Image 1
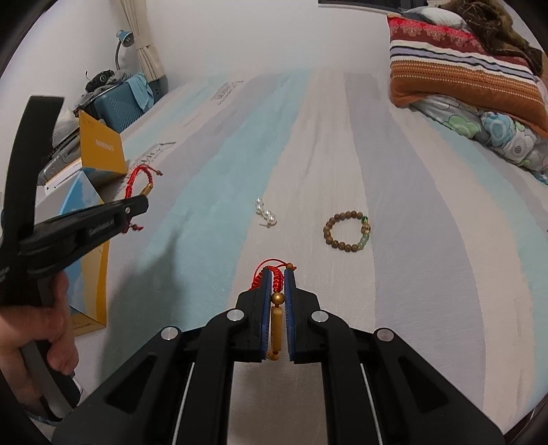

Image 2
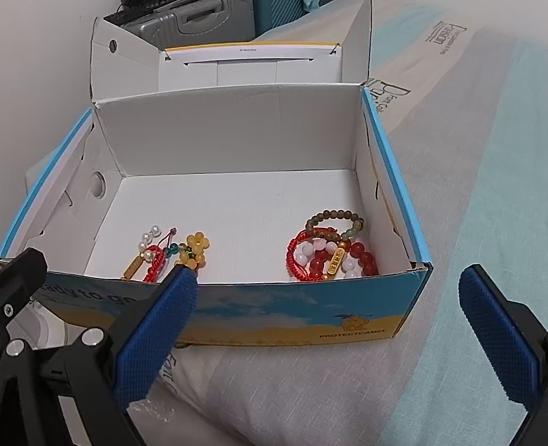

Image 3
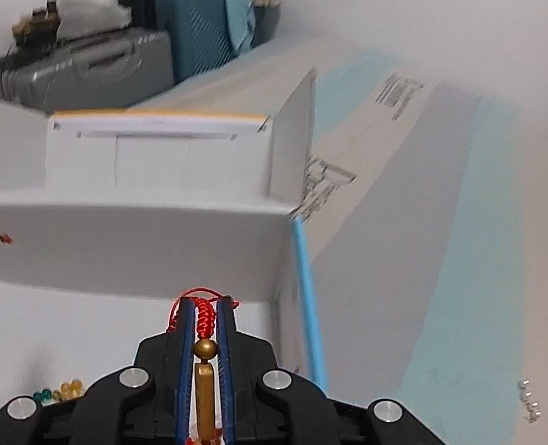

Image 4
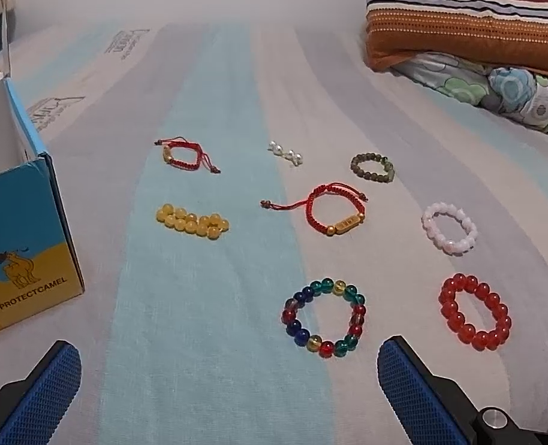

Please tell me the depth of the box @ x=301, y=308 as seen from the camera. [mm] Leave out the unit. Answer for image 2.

203

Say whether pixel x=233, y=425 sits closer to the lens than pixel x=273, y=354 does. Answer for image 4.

Yes.

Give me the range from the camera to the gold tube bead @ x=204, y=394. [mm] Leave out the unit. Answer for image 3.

101

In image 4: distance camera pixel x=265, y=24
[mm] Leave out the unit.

1152

